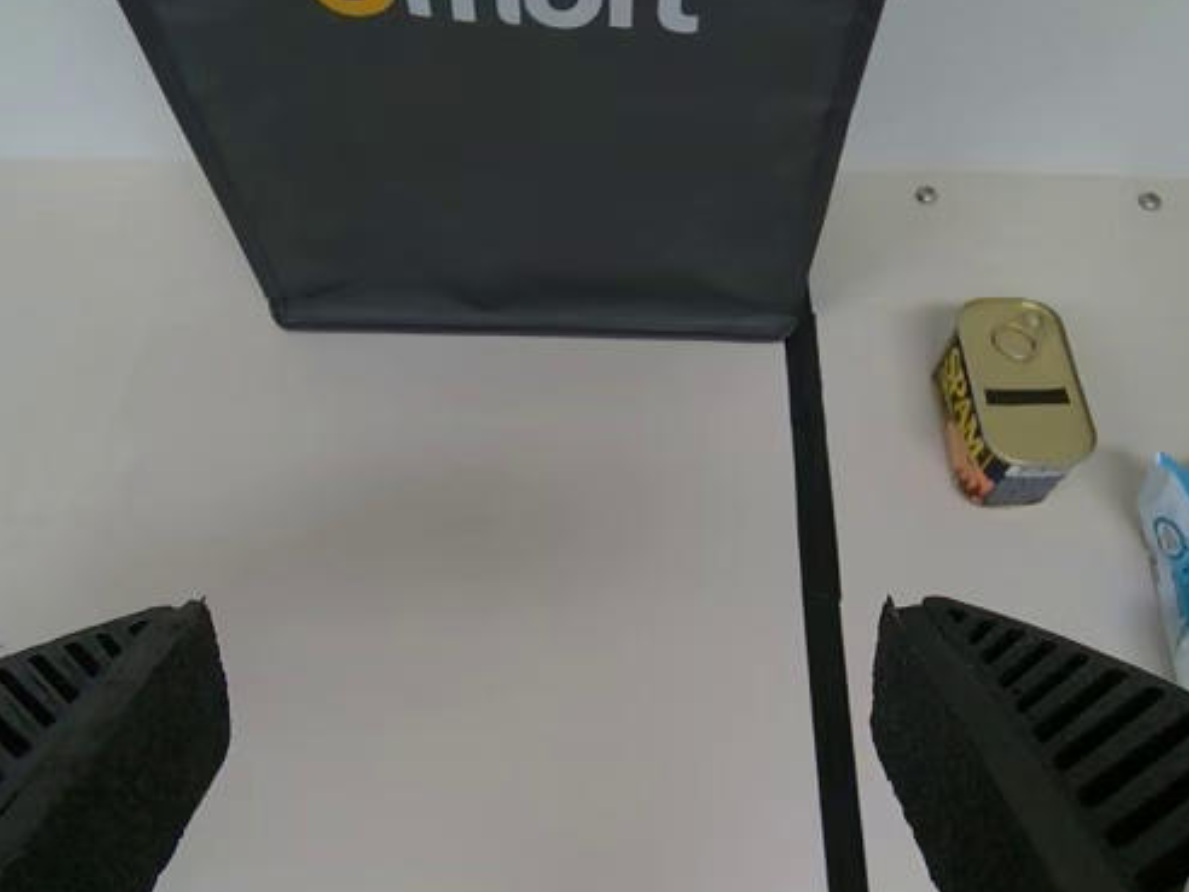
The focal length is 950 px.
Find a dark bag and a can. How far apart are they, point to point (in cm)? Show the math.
Dark bag: pixel (431, 158), depth ≈ 43.8 cm
Can: pixel (1016, 416), depth ≈ 46.5 cm
Offset in the image plane ≈ 30.5 cm
Depth offset = 46.5 - 43.8 = 2.7 cm
Straight-line distance = sqrt(offset in the image plane^2 + depth offset^2) = sqrt(30.5^2 + 2.7^2) = 30.6 cm
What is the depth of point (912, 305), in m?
0.55
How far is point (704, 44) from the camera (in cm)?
38.4
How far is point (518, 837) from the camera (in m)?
0.42
